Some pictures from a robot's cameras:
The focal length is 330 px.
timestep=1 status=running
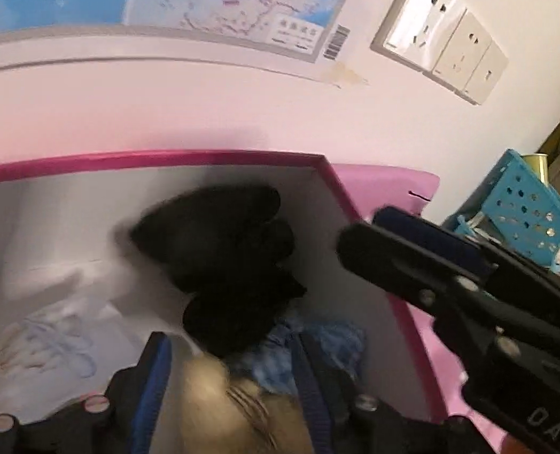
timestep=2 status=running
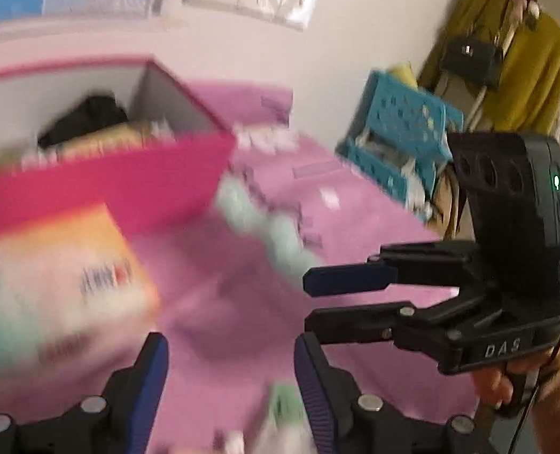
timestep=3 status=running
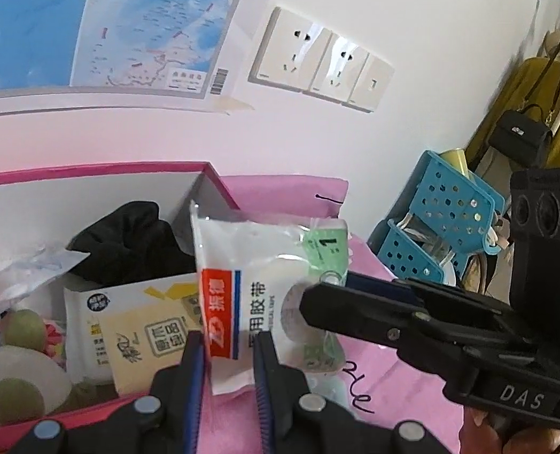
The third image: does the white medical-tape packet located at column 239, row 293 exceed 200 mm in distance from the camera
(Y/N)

N

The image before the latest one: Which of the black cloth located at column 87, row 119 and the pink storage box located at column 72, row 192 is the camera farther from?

black cloth

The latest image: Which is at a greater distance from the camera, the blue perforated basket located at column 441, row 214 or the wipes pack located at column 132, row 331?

blue perforated basket

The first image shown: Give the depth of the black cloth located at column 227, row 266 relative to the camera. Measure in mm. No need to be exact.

189

